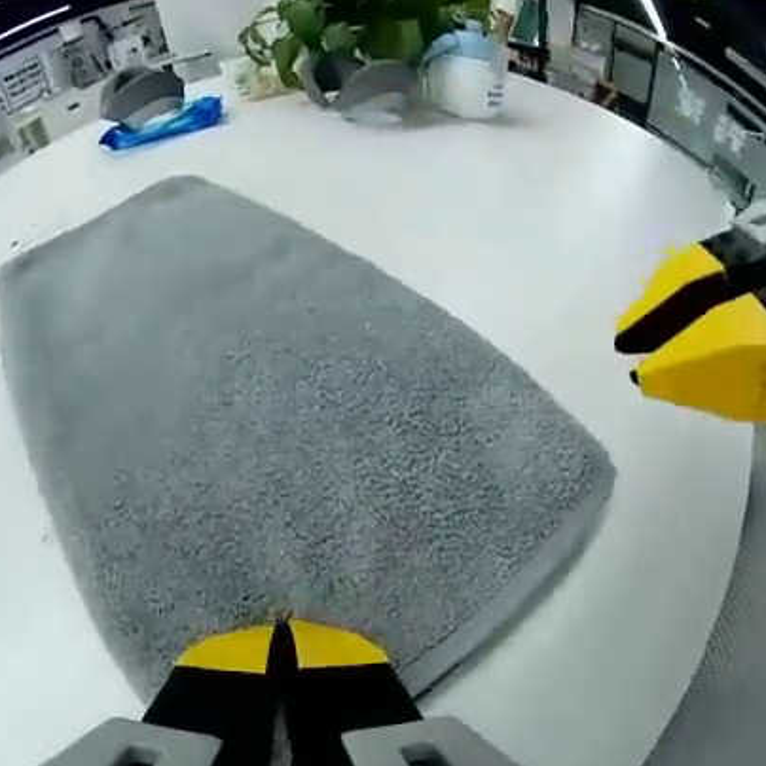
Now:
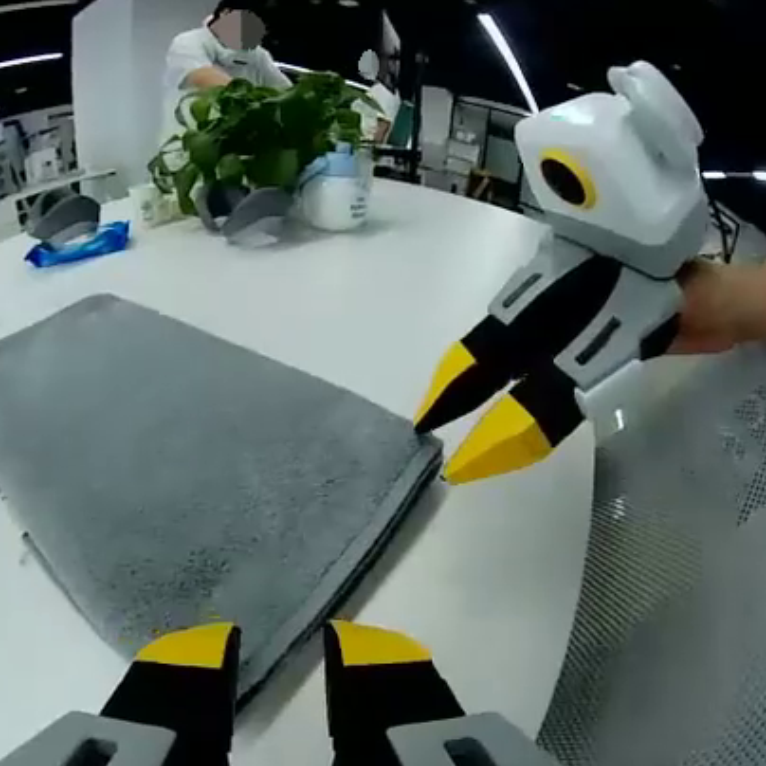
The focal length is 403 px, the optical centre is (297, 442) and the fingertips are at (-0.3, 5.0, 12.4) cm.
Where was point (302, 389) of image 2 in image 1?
[432, 332]
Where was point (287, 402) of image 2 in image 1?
[409, 347]
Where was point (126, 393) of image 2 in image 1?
[194, 314]
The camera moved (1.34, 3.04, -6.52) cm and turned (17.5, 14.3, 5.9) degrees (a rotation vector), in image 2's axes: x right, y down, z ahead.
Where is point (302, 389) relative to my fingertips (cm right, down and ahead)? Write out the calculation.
Same point in image 1: (432, 332)
Lens distortion: too large to triangulate
Depth by eye ~ 24.3 cm
Right of the camera = (x - centre x) * depth / focal length = (302 - 297) * 24.3 / 403 = 0.3 cm
Down from the camera = (y - centre y) * depth / focal length = (389 - 442) * 24.3 / 403 = -3.2 cm
From the fingertips = (right, down, depth) - fingertips = (0.3, -3.2, 24.3) - (-0.3, 5.0, 12.4) = (0.6, -8.2, 11.9) cm
Is that point where the fingertips would close? no
